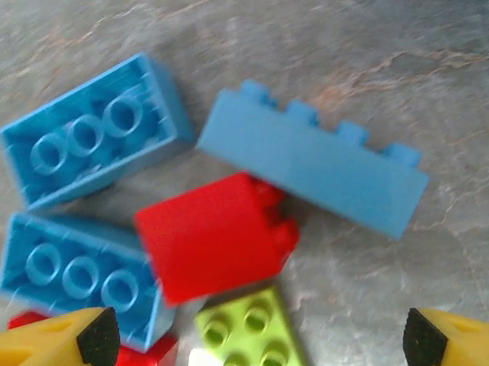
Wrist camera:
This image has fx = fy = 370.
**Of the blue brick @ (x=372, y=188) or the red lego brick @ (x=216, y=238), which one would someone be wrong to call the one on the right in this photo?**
the red lego brick

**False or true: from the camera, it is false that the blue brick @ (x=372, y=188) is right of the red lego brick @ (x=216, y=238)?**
false

